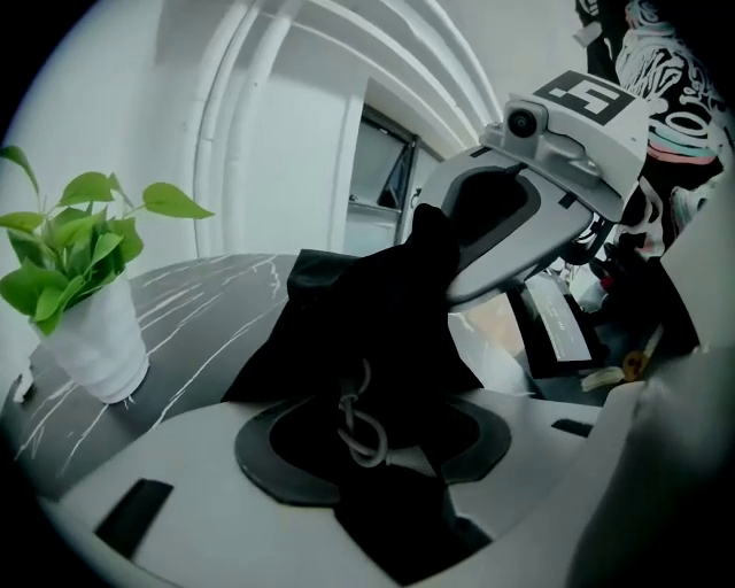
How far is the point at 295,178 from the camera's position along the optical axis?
29.65 inches

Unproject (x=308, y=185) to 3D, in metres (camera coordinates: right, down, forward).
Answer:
(-0.340, -0.576, 0.818)

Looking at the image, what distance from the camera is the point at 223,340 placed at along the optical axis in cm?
16.0

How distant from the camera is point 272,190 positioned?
69.5 cm

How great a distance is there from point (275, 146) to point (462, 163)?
93.9cm

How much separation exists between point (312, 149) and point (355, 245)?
37.29 inches

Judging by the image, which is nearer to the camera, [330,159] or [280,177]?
[280,177]

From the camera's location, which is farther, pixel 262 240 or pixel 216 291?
pixel 262 240

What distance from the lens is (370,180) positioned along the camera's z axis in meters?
1.571

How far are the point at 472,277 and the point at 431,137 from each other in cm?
219.8

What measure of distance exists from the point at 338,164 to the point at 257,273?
892 millimetres

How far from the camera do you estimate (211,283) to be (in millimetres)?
265

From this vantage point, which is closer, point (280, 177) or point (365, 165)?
point (280, 177)

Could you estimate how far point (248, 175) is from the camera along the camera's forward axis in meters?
0.511

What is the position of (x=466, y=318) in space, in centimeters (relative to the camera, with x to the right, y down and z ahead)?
(17.4, 4.8, 29.4)

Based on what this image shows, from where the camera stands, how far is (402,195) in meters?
1.709

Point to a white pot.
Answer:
[98, 339]

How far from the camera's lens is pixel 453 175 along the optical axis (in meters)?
0.093
